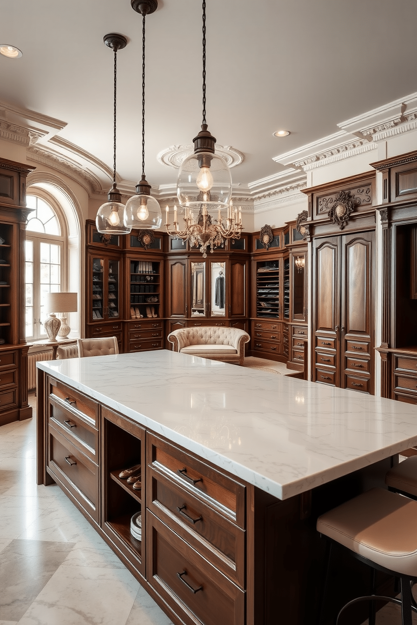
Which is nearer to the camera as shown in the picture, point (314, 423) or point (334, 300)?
point (314, 423)

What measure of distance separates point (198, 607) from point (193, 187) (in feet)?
5.40

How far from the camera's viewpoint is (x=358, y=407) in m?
1.75

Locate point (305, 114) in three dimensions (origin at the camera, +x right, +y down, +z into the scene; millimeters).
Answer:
(1071, -2177, 4383)

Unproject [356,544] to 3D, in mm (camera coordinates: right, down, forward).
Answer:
(459, 718, 1232)

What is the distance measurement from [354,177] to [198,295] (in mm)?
4255

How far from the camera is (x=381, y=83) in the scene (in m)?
3.67

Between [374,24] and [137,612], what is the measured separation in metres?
3.91

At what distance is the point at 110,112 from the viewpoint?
4.40 metres

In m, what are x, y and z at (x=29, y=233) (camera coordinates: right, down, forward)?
(-2.63, -1.16, 5.84)

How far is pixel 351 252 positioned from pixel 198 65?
2479 millimetres

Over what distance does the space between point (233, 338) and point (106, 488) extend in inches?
209

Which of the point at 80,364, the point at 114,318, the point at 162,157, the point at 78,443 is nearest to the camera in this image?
the point at 78,443

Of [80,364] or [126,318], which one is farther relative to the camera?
[126,318]

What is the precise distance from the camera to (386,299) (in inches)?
157

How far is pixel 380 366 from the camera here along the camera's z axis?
164 inches

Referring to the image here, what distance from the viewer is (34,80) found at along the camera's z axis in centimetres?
367

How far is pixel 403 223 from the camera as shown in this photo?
3.83m

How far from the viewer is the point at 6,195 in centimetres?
424

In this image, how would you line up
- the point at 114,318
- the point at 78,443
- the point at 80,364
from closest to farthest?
1. the point at 78,443
2. the point at 80,364
3. the point at 114,318

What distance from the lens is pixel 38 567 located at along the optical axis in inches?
80.5

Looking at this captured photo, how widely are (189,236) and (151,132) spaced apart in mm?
1498

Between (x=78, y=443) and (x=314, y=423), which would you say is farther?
(x=78, y=443)
